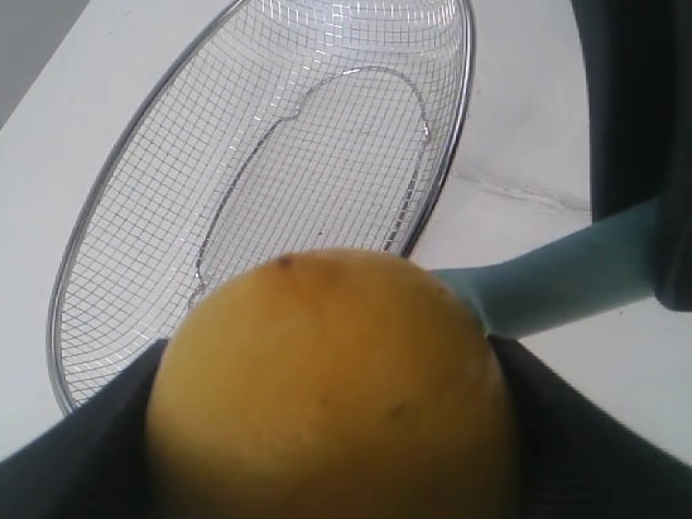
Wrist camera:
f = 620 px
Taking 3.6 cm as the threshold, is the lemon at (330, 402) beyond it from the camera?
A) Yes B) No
A
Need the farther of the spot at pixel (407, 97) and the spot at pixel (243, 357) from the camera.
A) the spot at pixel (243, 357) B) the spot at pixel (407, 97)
B
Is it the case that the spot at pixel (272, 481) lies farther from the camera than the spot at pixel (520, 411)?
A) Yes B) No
B
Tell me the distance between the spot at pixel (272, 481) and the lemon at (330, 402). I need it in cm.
1.2 cm.
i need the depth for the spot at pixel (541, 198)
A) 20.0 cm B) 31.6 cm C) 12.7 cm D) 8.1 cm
B
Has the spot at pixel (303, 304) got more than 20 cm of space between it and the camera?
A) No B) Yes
A
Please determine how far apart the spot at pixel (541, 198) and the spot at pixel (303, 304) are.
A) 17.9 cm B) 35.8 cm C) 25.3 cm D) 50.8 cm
C
